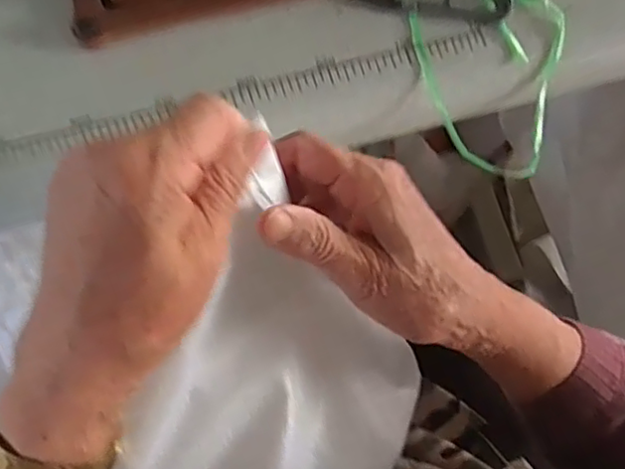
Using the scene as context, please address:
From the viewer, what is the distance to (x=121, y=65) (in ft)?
1.283

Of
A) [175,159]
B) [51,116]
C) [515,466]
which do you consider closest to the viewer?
[175,159]

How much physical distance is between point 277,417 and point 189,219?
14.7cm

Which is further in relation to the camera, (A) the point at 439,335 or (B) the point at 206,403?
(B) the point at 206,403

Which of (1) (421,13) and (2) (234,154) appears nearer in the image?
(2) (234,154)

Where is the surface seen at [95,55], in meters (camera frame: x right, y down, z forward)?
(-0.133, -0.109, 0.394)

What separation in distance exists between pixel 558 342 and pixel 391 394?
4.83 inches

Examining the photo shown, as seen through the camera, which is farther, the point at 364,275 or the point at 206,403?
the point at 206,403

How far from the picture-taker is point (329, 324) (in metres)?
0.377

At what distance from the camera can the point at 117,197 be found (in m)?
0.212

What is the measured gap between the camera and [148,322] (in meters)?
0.221

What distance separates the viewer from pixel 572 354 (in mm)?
307

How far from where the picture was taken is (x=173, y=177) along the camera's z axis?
8.54 inches

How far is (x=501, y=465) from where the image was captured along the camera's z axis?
47.3 centimetres

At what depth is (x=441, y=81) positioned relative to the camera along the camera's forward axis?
39.9 centimetres

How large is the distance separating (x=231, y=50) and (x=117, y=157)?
0.201 m

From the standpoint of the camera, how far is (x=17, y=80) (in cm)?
39.2

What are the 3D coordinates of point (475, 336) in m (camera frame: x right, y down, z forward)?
(0.077, 0.048, 0.290)

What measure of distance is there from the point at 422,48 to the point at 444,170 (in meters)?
0.506

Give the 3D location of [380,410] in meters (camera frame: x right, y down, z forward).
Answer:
(0.042, 0.110, 0.382)

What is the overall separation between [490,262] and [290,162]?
2.614 feet

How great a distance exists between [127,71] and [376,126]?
156mm

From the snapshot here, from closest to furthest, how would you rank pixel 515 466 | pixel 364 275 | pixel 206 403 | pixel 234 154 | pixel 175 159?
1. pixel 175 159
2. pixel 234 154
3. pixel 364 275
4. pixel 206 403
5. pixel 515 466
